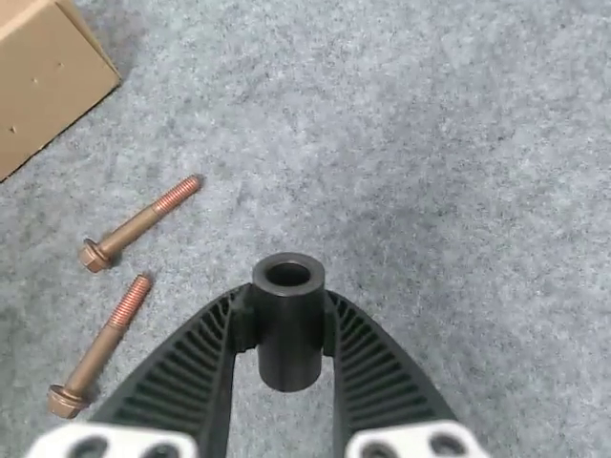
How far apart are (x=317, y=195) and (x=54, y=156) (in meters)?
0.17

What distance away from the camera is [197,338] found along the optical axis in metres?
0.10

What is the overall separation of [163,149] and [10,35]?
0.300 ft

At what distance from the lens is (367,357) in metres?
0.10

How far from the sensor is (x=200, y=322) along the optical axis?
0.357ft

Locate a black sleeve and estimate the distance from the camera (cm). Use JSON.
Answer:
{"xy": [287, 329], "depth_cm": 11.6}

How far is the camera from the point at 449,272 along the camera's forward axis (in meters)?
0.22

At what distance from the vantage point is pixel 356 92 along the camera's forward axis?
0.26m

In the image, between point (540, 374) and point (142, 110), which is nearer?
point (540, 374)

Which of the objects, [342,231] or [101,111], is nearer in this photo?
[342,231]

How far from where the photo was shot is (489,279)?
0.21m

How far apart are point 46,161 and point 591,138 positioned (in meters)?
0.32

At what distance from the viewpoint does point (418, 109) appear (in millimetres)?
250

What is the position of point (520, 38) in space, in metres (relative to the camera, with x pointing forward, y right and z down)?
(0.257, 0.123, -0.114)

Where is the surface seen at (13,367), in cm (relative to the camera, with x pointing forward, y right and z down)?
(22.9, -16.0, 7.4)

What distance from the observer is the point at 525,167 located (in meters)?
0.23

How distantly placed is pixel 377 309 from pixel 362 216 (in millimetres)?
51

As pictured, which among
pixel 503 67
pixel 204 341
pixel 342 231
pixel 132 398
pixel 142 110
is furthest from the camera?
pixel 142 110
